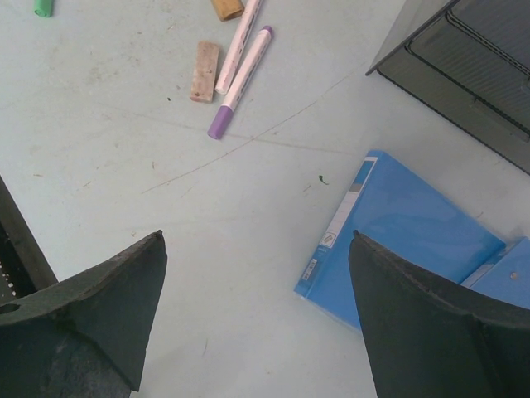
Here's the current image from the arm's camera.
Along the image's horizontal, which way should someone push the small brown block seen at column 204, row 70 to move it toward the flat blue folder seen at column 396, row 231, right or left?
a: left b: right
b: right

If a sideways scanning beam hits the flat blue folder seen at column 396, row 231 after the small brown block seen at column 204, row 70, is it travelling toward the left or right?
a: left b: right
b: right

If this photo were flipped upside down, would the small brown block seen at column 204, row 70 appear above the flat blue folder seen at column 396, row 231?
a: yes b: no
b: no

